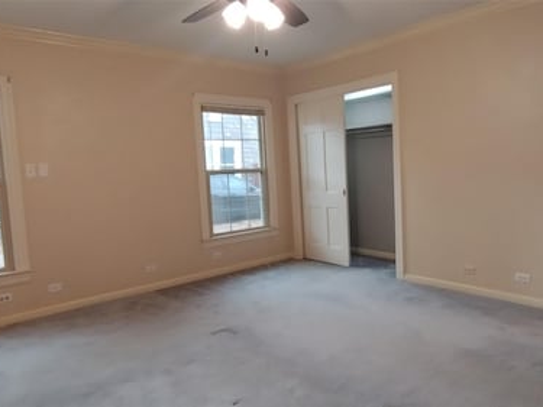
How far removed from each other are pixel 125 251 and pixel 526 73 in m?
3.76

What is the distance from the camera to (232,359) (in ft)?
8.80

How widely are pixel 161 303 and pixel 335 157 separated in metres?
2.37

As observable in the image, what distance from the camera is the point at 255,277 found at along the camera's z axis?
4.64 m

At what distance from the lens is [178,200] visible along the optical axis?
4.55 meters

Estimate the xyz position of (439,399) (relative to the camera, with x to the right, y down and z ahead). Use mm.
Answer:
(831, 965, 2087)

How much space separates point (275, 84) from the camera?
5236mm

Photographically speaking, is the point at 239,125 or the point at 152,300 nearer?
the point at 152,300

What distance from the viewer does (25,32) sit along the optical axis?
3616mm

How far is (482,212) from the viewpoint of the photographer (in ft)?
11.6

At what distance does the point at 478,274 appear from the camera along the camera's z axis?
3628mm

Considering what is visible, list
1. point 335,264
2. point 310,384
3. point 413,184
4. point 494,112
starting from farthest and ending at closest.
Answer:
point 335,264 > point 413,184 > point 494,112 > point 310,384

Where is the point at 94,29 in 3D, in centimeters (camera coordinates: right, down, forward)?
(-144, -143, 368)

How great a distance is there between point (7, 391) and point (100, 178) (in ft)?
6.59

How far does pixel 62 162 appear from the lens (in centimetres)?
386

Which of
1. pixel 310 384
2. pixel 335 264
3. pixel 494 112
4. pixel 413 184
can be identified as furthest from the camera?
pixel 335 264

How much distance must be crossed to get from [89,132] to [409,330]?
10.3 feet

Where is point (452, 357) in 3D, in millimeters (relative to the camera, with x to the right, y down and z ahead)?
(1079, 914, 2511)

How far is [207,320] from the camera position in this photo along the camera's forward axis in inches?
134

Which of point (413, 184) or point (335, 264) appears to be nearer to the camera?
point (413, 184)

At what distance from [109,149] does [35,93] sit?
2.36ft

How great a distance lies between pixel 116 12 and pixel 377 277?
3288mm

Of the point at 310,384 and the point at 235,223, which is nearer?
the point at 310,384
